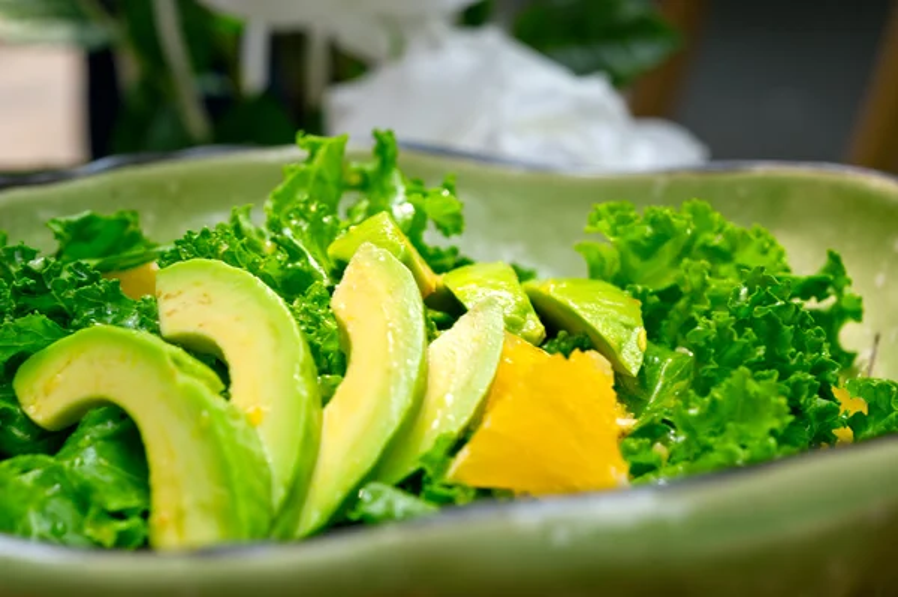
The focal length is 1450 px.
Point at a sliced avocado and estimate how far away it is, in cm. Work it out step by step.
Position in the image: (368, 380)
Endpoints: (321, 527), (398, 264)
Apparent span = √((398 − 321)² + (527 − 264)²) = 274 px
Physical span ≈ 6.9 cm
Depth = focal length × physical span ÷ apparent span = 1450 × 6.9 ÷ 274 = 36.5 cm
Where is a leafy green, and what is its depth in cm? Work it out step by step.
Position in the image: (722, 338)
Endpoints: (653, 210), (782, 455)
Apparent span = √((782 − 653)² + (455 − 210)²) = 277 px
Physical span ≈ 7.9 cm
Depth = focal length × physical span ÷ apparent span = 1450 × 7.9 ÷ 277 = 41.4 cm
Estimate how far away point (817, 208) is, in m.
0.50
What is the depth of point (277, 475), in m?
0.34
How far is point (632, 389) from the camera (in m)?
0.41
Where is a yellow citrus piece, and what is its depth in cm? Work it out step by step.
Position in the image: (545, 428)
Endpoints: (449, 478), (614, 392)
Apparent span = √((614 − 449)² + (478 − 392)²) = 186 px
Physical span ≈ 4.6 cm
Depth = focal length × physical span ÷ apparent span = 1450 × 4.6 ÷ 186 = 35.9 cm
